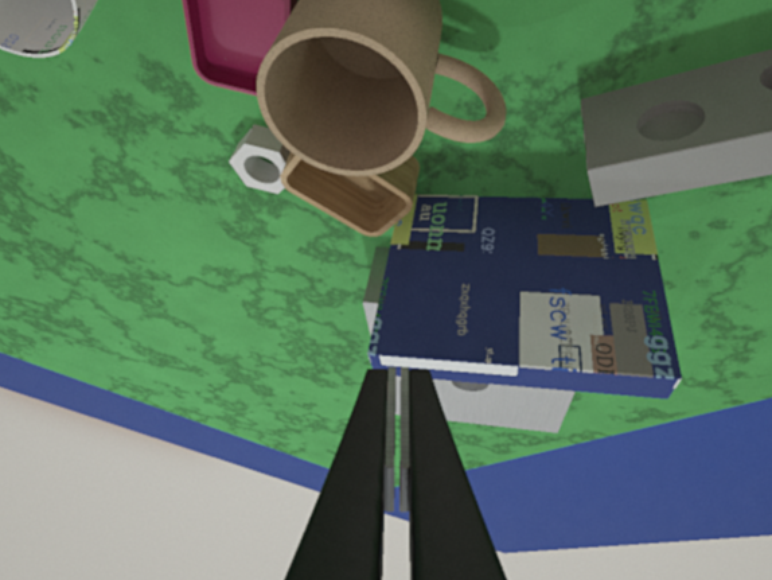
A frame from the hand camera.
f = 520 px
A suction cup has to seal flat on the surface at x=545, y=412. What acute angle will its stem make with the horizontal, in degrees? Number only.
90
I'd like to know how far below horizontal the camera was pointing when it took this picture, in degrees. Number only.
34
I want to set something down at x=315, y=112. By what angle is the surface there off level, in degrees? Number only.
89
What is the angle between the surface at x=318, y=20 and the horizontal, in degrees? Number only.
90
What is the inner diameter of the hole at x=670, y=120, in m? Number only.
0.030
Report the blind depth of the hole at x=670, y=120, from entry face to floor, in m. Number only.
0.007
